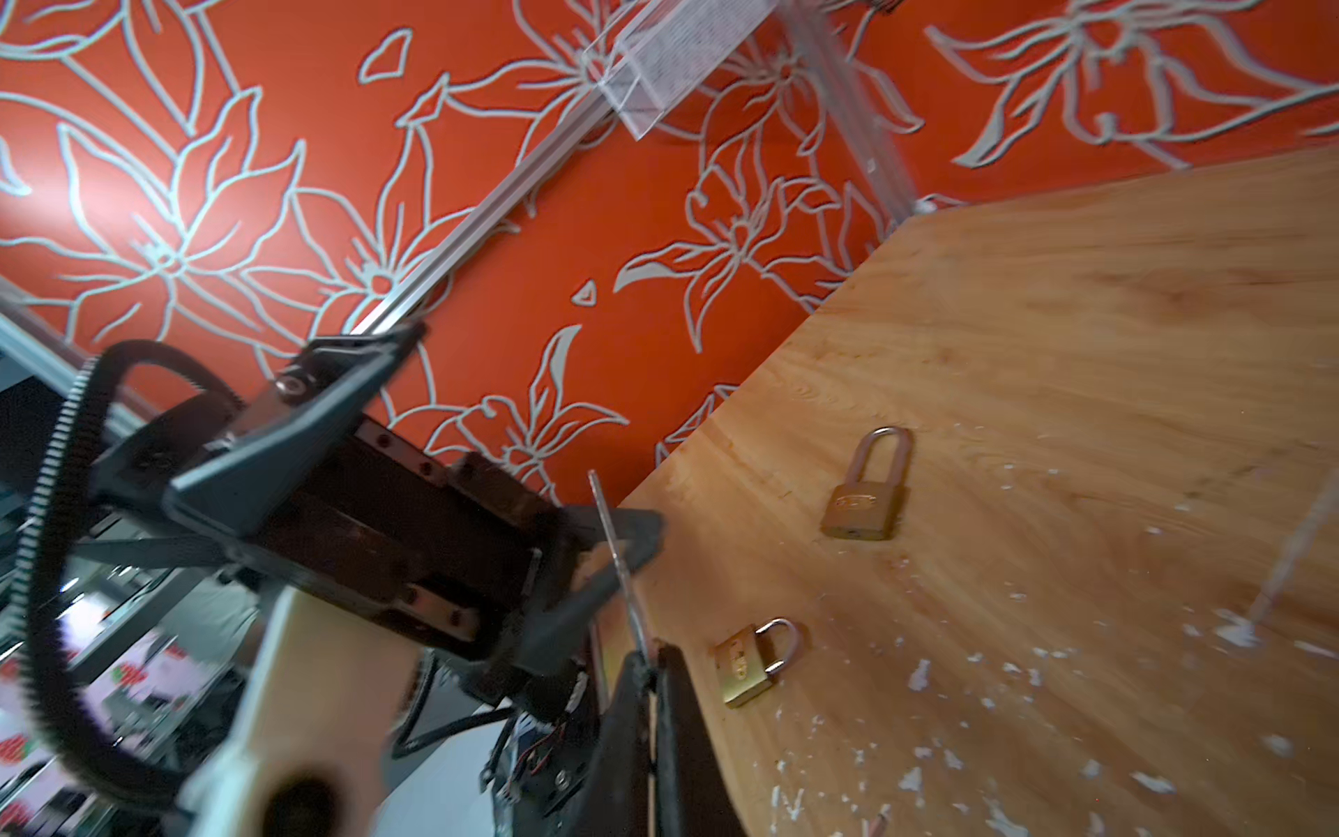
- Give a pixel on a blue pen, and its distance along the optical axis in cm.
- no blue pen in view
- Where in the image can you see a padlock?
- (863, 500)
